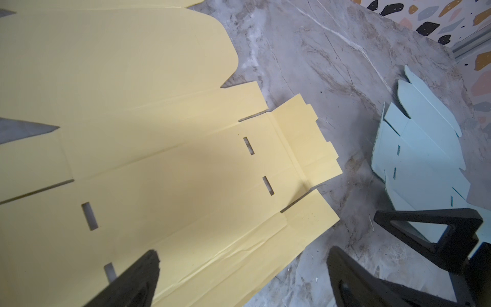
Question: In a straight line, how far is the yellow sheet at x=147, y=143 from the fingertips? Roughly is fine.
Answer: 12 cm

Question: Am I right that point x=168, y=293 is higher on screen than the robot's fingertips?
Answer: no

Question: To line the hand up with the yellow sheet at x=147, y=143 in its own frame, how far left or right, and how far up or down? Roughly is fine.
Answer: 8 cm left and 3 cm up

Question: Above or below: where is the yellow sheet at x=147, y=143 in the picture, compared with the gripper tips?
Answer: above

